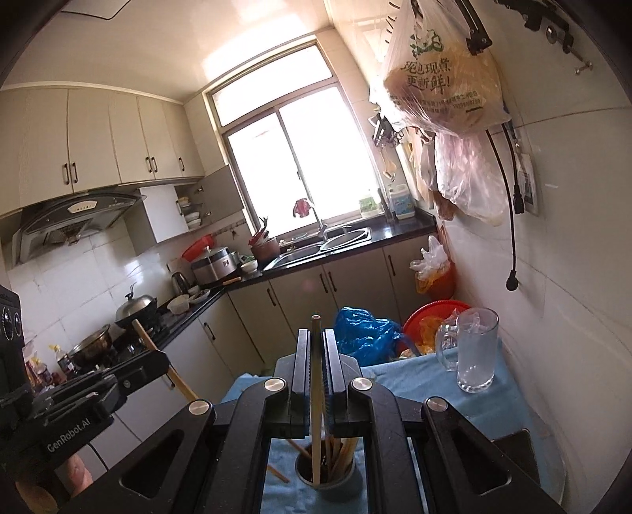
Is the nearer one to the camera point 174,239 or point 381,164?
point 381,164

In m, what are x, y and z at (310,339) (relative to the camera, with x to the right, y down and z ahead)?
(-0.001, 0.031, 0.113)

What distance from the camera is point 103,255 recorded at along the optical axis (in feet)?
3.935

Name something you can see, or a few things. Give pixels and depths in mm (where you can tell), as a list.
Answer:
- red basin (439, 310): 827 mm
- glass mug (476, 352)
- dark phone (514, 447)

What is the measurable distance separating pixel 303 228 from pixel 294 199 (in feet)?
0.845

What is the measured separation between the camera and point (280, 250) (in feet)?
6.672

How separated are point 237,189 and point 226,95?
3.300ft

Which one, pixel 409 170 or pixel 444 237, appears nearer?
pixel 444 237

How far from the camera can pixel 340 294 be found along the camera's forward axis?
147.3cm

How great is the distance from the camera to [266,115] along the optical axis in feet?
5.749

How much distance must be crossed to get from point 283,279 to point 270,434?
4.815ft

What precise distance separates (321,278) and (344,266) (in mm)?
159

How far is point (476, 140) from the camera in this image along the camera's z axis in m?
0.390

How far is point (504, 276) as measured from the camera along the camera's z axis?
1.728 feet

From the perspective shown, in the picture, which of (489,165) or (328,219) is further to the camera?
(328,219)

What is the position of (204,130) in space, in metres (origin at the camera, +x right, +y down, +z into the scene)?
(-0.980, -1.309, 1.787)

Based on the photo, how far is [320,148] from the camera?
5.850ft

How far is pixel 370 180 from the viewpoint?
1783 millimetres
